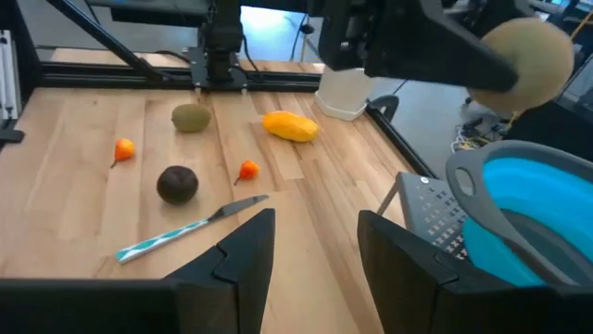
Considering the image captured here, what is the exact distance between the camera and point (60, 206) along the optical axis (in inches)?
16.20

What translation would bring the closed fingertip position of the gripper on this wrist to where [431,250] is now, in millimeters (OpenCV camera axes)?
(23, 1, -37)

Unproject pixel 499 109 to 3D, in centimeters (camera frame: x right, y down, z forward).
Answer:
(11.7, -3.4, 17.0)

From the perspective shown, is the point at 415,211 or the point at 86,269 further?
the point at 86,269

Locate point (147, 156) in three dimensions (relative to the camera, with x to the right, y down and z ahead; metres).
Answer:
(-0.251, -0.022, 0.514)

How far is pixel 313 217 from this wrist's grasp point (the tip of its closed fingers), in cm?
38.6

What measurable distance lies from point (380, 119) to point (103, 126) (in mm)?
601

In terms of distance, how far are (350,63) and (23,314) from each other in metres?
0.194

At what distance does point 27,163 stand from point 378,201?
22.53 inches

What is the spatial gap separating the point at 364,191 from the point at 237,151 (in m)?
0.250

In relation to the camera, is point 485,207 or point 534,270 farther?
point 485,207

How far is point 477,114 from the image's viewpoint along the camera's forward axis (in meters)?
2.927

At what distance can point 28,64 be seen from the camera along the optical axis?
0.560m

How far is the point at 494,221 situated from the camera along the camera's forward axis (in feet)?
0.693

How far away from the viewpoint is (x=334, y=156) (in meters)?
0.621

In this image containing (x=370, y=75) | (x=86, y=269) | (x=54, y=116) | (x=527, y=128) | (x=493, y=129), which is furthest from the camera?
(x=493, y=129)

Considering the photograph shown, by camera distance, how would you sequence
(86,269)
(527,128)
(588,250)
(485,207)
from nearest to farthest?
(485,207), (588,250), (86,269), (527,128)

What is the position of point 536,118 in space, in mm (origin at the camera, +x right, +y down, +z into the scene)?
(1659, -348, 2043)

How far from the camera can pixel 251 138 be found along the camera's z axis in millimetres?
610

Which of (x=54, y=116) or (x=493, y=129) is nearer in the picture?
(x=54, y=116)

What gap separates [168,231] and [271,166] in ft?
0.705

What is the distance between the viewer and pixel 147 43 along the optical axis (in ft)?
6.663

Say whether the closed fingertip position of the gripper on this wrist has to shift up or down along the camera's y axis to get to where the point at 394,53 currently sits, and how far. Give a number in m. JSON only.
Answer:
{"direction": "up", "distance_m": 0.090}

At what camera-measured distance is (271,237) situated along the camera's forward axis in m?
0.099

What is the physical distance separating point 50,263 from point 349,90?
602 millimetres

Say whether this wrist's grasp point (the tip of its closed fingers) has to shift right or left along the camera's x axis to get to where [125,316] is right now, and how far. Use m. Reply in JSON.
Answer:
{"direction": "left", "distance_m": 0.030}

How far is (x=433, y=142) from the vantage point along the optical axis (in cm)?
240.9
